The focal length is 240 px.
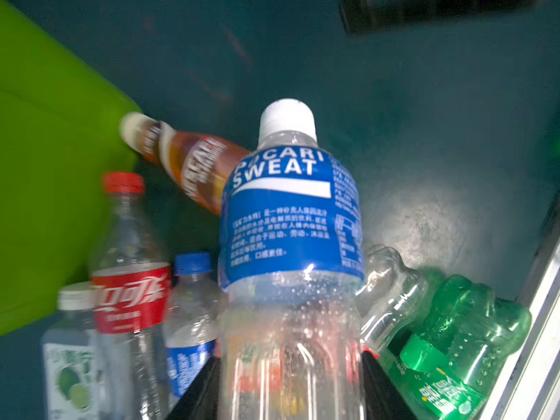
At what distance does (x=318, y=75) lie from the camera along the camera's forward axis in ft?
0.771

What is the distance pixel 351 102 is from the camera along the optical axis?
23.1cm

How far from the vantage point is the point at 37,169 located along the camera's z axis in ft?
0.524

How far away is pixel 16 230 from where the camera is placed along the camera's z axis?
0.532ft

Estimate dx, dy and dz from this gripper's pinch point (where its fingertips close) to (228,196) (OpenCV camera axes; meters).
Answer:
(-0.021, -0.062, 0.000)

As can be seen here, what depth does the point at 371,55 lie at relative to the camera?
230 mm

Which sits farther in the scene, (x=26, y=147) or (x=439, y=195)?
(x=439, y=195)

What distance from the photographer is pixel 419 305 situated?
0.177 meters

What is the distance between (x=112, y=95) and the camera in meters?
0.203

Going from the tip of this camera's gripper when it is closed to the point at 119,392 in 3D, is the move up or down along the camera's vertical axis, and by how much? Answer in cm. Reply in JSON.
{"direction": "down", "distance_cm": 9.2}

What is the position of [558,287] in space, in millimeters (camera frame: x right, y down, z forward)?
(261, 67, 208)

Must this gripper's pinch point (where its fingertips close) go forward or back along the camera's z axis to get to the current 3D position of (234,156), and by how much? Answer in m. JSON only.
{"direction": "forward", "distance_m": 0.100}

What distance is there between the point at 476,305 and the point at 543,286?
112 mm

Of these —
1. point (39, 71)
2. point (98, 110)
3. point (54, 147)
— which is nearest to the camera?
point (39, 71)

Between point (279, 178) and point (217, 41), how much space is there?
230mm

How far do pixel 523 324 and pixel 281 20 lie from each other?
0.308 meters

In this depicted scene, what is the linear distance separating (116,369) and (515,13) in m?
0.456

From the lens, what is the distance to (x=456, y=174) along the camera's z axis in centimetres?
22.0

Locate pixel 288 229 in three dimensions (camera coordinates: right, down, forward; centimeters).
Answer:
(0.3, 0.6, 7.1)

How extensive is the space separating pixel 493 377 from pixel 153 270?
0.274 metres

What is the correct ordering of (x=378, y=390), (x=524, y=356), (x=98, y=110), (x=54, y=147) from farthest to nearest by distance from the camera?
1. (x=524, y=356)
2. (x=98, y=110)
3. (x=54, y=147)
4. (x=378, y=390)

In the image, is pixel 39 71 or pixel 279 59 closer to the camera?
pixel 39 71

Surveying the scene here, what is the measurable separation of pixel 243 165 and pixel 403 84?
0.693 ft

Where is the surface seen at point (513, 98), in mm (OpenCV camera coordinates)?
(212, -94, 216)

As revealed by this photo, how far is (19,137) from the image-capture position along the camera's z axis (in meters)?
0.145

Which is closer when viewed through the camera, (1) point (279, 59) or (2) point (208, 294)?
(2) point (208, 294)

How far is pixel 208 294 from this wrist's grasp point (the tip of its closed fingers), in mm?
130
